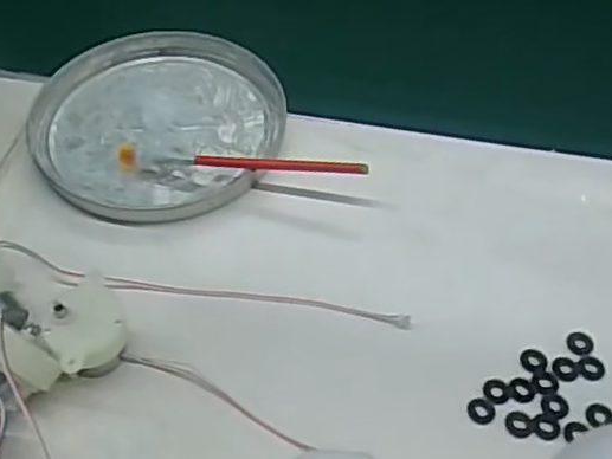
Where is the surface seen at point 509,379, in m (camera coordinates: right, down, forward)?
(0.081, 0.060, 0.307)

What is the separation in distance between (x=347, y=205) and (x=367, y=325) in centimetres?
6.2

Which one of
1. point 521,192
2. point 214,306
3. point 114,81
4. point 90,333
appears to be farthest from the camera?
point 114,81

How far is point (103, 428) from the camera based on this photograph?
0.286 meters

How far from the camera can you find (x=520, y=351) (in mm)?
315

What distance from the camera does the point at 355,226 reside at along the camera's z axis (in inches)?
13.71

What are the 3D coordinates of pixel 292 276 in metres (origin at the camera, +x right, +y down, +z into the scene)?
(-0.006, 0.021, 0.334)

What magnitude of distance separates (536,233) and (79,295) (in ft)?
0.659

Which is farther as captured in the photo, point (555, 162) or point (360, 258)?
point (555, 162)

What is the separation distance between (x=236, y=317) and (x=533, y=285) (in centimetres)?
12.9

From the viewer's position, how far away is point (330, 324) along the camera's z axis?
32.2 centimetres

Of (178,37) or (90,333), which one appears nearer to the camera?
(90,333)

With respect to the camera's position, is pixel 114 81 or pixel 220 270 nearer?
pixel 220 270

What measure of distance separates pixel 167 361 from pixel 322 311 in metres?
0.069

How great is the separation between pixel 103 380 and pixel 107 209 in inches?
3.69

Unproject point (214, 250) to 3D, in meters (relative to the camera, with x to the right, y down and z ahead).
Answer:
(-0.041, 0.009, 0.340)

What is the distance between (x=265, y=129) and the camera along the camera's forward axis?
15.61 inches

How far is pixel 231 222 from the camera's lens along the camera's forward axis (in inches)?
13.85

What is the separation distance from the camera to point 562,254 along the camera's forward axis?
34.1 cm

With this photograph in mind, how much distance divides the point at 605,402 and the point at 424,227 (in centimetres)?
10.3

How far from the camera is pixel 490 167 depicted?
372 millimetres

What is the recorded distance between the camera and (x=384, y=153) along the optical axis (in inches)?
14.79

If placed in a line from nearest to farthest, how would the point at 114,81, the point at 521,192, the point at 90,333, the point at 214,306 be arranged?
1. the point at 90,333
2. the point at 214,306
3. the point at 521,192
4. the point at 114,81
